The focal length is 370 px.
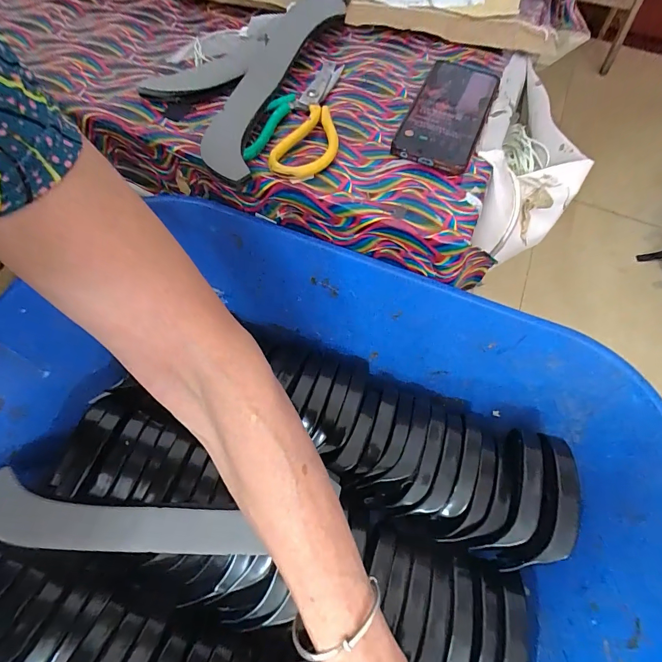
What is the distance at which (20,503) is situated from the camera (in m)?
0.31

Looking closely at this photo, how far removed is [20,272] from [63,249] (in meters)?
0.03

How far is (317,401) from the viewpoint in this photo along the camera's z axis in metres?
0.42

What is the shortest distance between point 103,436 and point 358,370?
0.913 ft

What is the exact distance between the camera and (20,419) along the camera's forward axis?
35.4cm

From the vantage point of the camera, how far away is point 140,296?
0.19 metres

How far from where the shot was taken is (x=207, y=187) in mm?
389

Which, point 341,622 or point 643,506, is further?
point 643,506

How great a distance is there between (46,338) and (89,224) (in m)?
0.25

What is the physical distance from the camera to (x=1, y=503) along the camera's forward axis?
31.1 cm

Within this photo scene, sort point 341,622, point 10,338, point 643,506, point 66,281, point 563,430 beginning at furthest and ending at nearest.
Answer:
1. point 563,430
2. point 10,338
3. point 643,506
4. point 341,622
5. point 66,281

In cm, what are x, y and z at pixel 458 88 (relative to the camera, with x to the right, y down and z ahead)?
(14.0, -26.6, 41.2)

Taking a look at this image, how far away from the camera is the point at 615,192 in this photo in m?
1.41

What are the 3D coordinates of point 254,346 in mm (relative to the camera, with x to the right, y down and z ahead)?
(-46, 9, 227)

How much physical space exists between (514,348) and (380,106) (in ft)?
0.96

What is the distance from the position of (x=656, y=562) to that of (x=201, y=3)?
0.77 metres

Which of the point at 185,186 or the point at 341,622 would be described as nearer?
the point at 341,622

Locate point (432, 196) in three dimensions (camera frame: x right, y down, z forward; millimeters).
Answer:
(94, -124, 347)

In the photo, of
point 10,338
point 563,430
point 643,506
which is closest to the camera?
point 643,506

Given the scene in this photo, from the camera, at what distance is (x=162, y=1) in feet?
1.64

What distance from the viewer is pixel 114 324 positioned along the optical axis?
18.4 cm

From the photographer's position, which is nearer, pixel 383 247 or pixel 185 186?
pixel 383 247

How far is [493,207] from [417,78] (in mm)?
182
